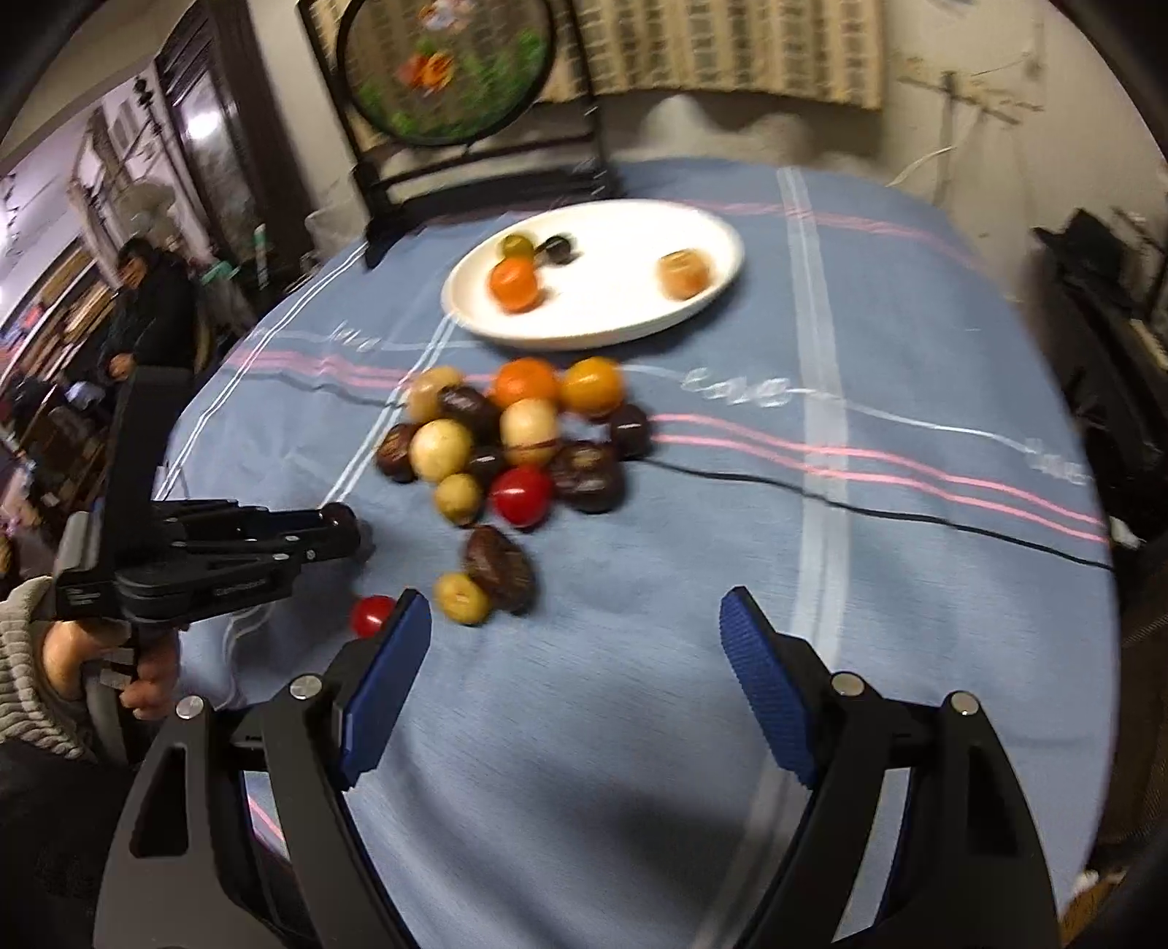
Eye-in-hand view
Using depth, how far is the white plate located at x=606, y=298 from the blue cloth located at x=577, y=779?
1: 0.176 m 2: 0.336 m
2
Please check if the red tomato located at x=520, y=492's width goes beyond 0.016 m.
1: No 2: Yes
2
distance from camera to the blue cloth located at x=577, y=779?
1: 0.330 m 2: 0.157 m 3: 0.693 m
2
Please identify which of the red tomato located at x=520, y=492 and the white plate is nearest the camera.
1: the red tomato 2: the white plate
1
